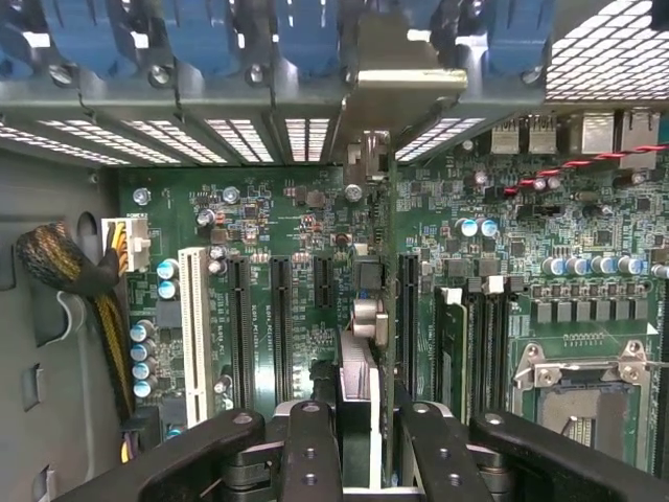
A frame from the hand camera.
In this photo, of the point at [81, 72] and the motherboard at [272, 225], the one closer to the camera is the point at [81, 72].
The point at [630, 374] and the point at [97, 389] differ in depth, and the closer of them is the point at [97, 389].
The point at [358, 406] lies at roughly 0.113 m from the camera.
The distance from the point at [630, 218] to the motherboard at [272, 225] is 0.183 m.
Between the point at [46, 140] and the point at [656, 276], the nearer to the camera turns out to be the point at [46, 140].
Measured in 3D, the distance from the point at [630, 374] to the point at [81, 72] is 0.264 m.
